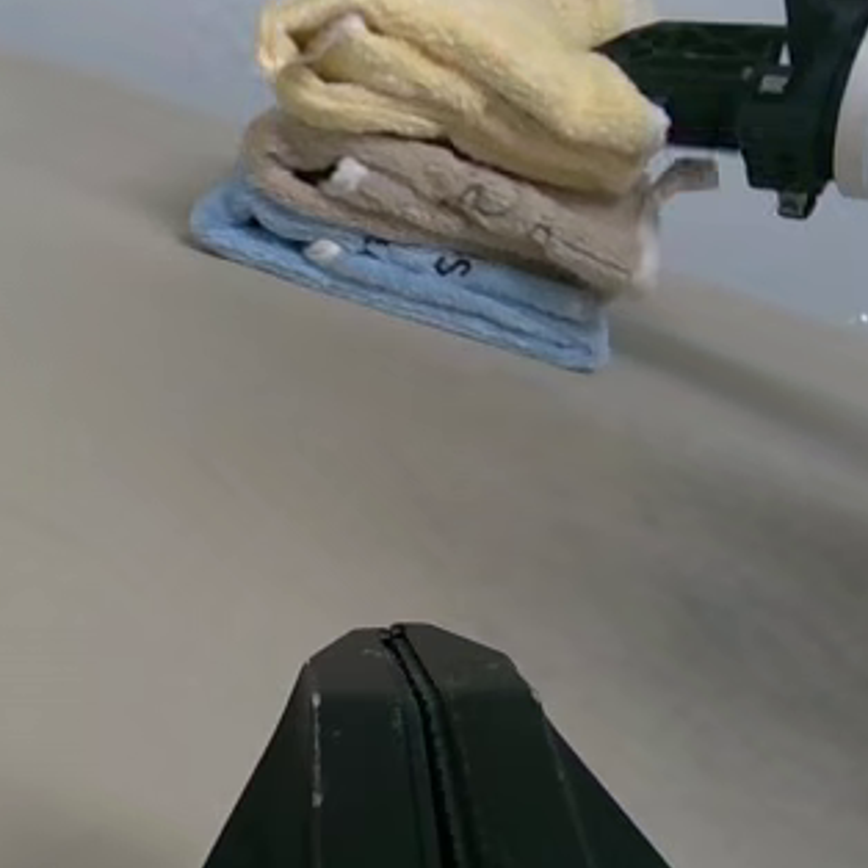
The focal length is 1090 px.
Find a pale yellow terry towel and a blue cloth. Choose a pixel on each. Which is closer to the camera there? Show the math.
Pale yellow terry towel: at (457, 37), depth ≈ 35.4 cm
Blue cloth: at (512, 308), depth ≈ 39.1 cm
Comparison: 35.4 < 39.1
Closer to the camera: pale yellow terry towel
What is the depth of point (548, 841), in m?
0.066
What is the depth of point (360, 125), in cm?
36.9
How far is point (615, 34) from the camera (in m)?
0.386
